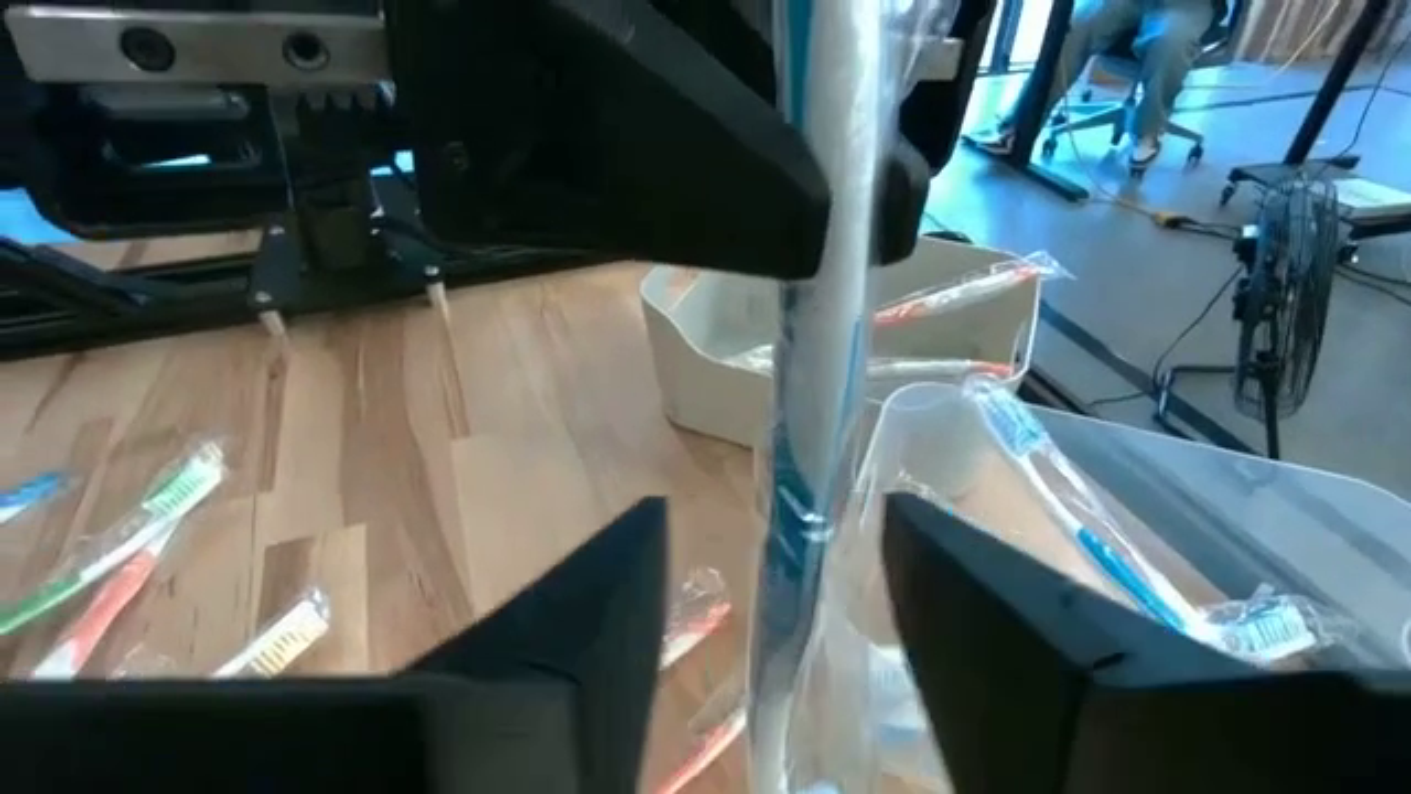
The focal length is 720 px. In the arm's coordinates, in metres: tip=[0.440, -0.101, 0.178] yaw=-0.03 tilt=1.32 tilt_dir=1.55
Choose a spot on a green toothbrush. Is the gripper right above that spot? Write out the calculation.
Green toothbrush: at (188, 486)
Spot straight below the gripper: (789, 519)
Gap right in the image ≈ -0.260 m
Gap up in the image ≈ 0.168 m
Image right, in the arm's axes = (cos(yaw), sin(yaw)) = (cos(-0.03), sin(-0.03)) = (1.000, -0.030)
Image up, in the arm's axes = (-sin(yaw), cos(yaw)) = (0.030, 1.000)
Move = gap right × image right + gap up × image up = -0.260 × (1.000, -0.030) + 0.168 × (0.030, 1.000) = (-0.255, 0.176) m
Target = tip + move = (0.440, -0.101) + (-0.255, 0.176) = (0.185, 0.075) m
Length of the move = √((-0.255)² + 0.176²) = 0.310 m
Lined up (within 0.02 m)? 0.310 ≥ 0.02, so no
